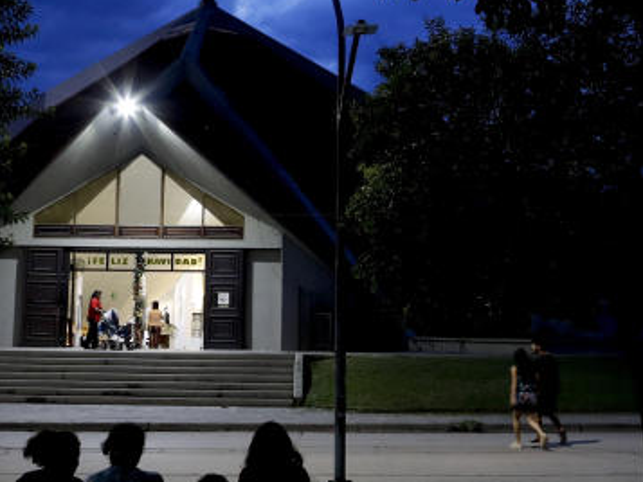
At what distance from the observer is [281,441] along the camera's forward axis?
6.22 meters

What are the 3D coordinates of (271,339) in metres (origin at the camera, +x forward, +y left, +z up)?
(31.50, 1.54, -2.92)

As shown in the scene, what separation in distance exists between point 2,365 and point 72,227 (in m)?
6.05

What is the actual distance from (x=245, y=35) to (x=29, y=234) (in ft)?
73.4

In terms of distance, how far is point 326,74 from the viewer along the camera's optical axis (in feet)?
169

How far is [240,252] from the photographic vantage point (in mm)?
31978

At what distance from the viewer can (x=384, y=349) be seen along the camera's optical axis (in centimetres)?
3710

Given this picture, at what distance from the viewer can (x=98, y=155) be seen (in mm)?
32777

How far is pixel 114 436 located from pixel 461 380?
2015 cm

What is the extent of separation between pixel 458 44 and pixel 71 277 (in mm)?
23298

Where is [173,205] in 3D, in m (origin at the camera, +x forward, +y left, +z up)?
(32.45, 4.66, 1.13)

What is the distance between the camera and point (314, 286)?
3261 centimetres

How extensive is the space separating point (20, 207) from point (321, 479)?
2177cm

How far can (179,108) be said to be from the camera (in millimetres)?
38908

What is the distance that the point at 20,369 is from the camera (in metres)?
26.8

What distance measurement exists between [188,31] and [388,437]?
111 ft

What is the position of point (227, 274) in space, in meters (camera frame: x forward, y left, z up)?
(31.83, 2.89, -0.99)

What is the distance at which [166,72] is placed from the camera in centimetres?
4182
